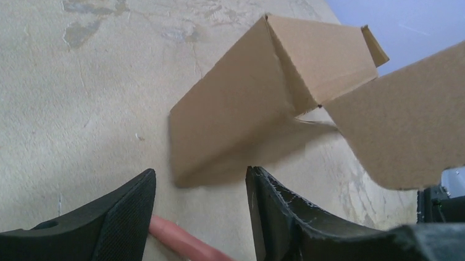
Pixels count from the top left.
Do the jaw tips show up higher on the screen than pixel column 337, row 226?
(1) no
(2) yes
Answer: 2
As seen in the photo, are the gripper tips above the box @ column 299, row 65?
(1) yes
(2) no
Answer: 2
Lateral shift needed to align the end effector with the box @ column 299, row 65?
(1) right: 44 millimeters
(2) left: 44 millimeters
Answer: 1
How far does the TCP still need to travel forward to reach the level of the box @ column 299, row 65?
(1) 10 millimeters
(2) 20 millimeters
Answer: 2
